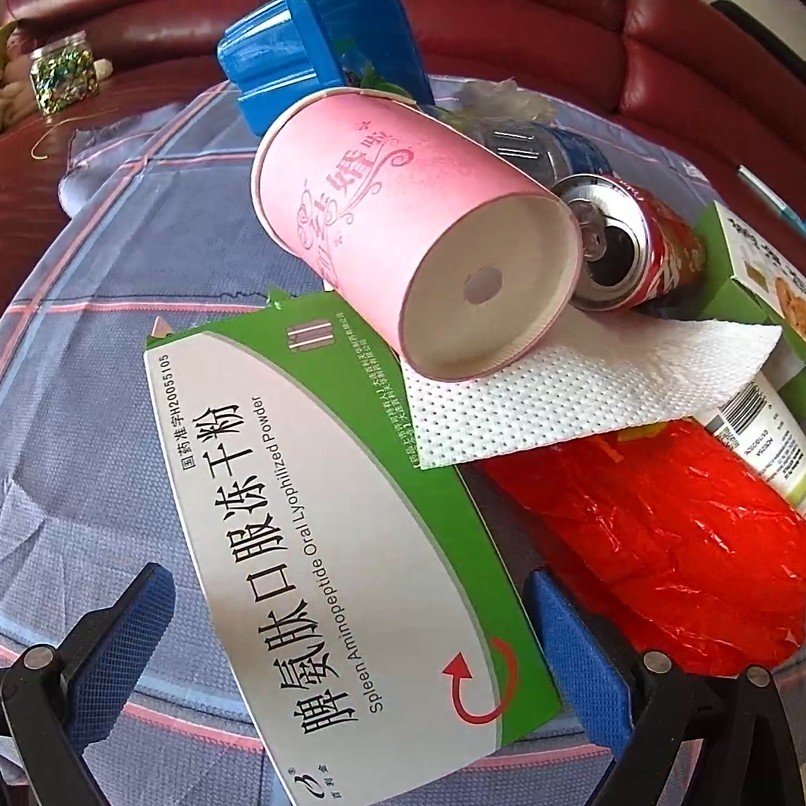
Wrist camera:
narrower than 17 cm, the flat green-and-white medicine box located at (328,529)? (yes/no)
Yes.
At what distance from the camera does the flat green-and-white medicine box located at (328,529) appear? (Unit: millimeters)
102 mm.
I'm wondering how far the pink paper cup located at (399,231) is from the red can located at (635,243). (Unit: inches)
4.1 in.
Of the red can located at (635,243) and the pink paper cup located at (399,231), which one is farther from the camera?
The red can.
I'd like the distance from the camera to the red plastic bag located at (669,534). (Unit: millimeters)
114 mm.
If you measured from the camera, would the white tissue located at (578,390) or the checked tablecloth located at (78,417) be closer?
The white tissue.
